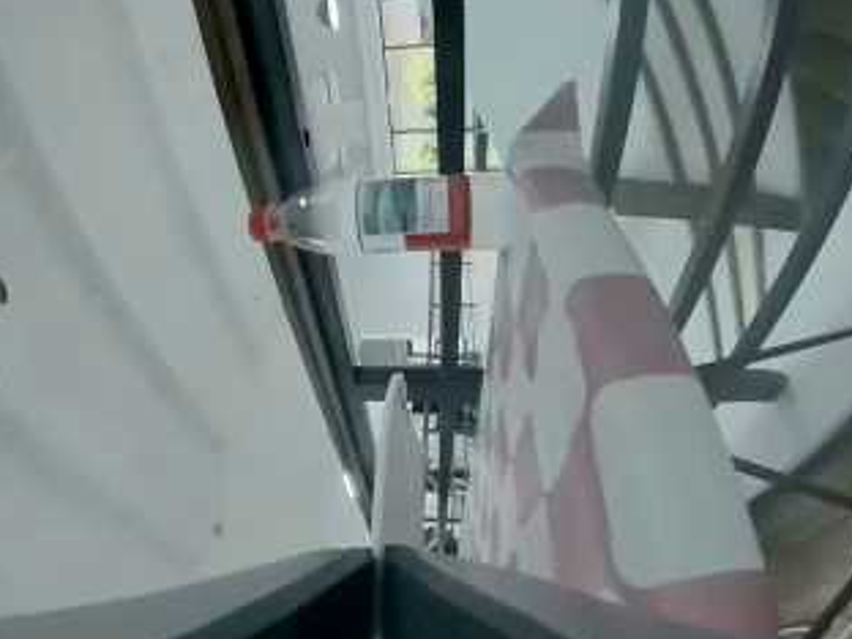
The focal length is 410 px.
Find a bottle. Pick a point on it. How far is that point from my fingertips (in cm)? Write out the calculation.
Where the fingertips would meet: pixel (363, 549), depth ≈ 10.7 cm
Bottle: pixel (375, 214), depth ≈ 33.8 cm
Ahead = object depth - fingertip depth = 33.8 - 10.7 = 23.1 cm
Right of the fingertips ≈ -0.5 cm
Down from the fingertips ≈ -17.1 cm
Distance = sqrt(ahead^2 + right^2 + down^2) = sqrt(23.1^2 + (-0.5)^2 + (-17.1)^2) = 28.7 cm
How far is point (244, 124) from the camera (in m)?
0.414
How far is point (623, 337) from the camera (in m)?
0.172
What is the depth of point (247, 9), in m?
0.329
